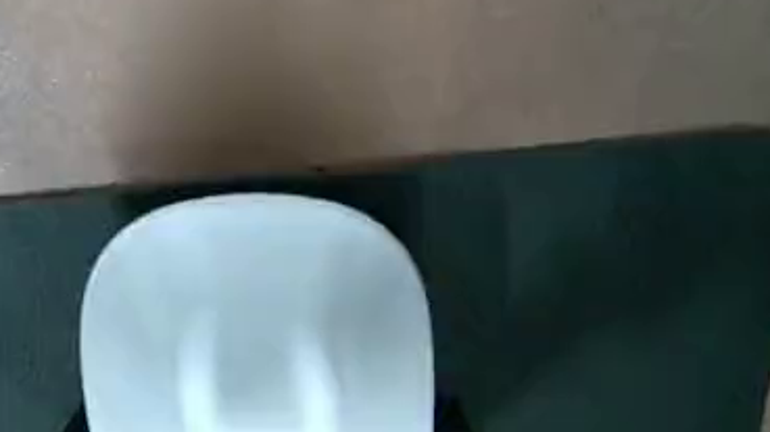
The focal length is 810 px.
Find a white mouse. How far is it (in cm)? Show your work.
Pixel: (259, 341)
Edge pixels: (85, 405), (434, 398)
Apparent size = sqrt((434 - 85)^2 + (405 - 398)^2) = 349 px
Real size: about 6.0 cm
Depth = focal length * real size / apparent size = 810 * 6.0 / 349 = 13.9 cm
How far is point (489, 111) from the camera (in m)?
0.132
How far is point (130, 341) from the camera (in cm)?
13.5
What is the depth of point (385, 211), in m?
0.141
